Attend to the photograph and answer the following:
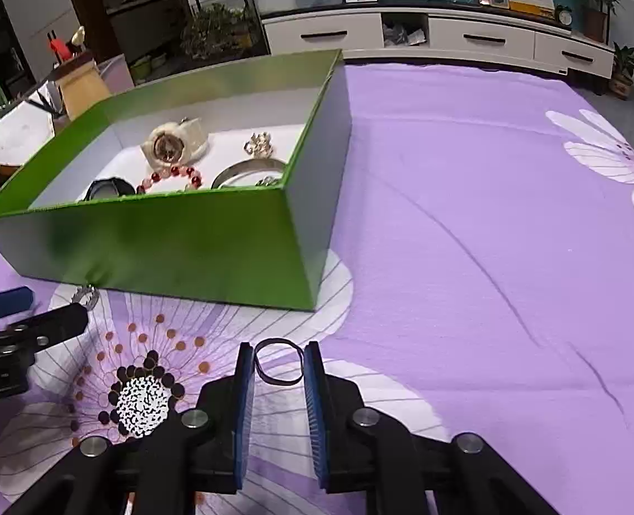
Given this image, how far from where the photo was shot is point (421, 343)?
147 mm

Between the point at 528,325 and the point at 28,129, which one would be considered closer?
the point at 528,325

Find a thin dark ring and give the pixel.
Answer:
(279, 362)

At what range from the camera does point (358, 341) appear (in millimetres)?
153

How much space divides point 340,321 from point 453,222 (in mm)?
96

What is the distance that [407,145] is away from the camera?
261 mm

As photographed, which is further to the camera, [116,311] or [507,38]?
[507,38]

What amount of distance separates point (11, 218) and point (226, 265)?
0.158 m

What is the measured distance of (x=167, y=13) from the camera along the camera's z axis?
2.728 metres

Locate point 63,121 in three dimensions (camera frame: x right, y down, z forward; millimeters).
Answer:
(-353, -199, 357)

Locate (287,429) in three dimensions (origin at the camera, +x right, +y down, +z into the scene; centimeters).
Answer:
(-1.1, 7.1, 12.8)

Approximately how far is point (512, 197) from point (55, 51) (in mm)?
545

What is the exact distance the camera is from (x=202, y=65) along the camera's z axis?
59.41 inches

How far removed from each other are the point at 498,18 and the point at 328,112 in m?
1.782

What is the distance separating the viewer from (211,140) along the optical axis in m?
0.312

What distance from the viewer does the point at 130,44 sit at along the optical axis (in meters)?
2.312

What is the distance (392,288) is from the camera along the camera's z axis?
6.72 inches

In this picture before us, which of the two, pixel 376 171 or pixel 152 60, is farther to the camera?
pixel 152 60
